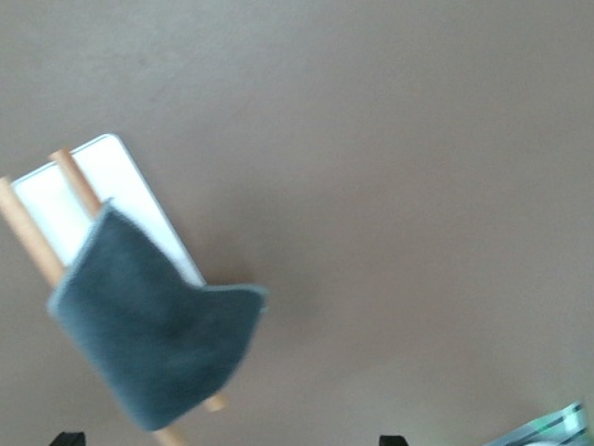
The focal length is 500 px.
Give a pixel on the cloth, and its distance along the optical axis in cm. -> (157, 329), 35.7 centimeters
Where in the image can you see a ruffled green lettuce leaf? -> no ruffled green lettuce leaf visible
